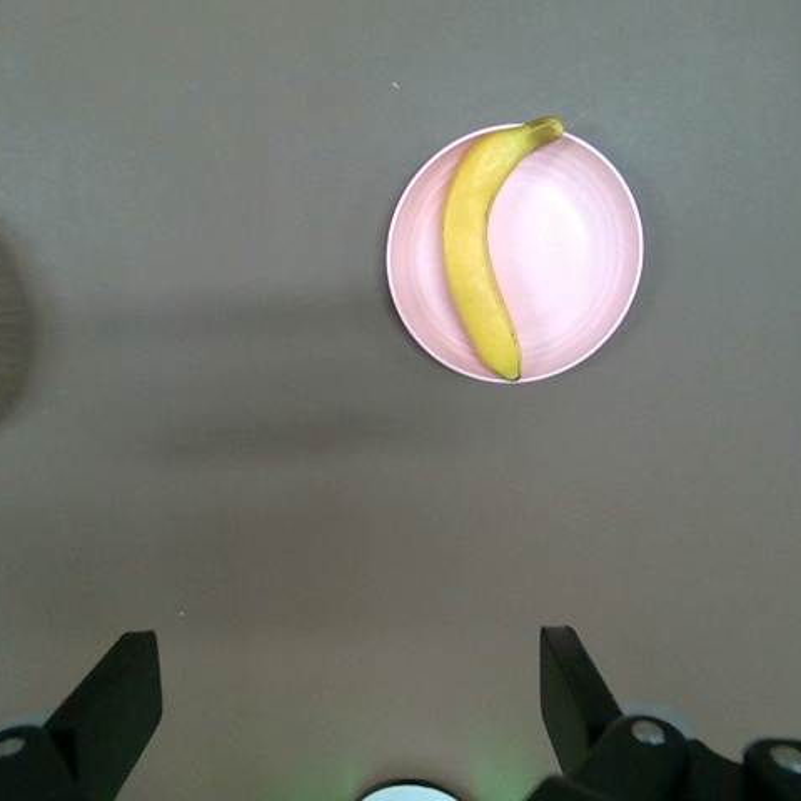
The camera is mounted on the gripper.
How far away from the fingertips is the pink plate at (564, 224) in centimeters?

approximately 41.6 cm

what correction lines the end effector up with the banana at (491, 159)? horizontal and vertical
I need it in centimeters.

right 8.5 cm, then up 19.9 cm

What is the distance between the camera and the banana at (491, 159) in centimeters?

approximately 46.2 cm

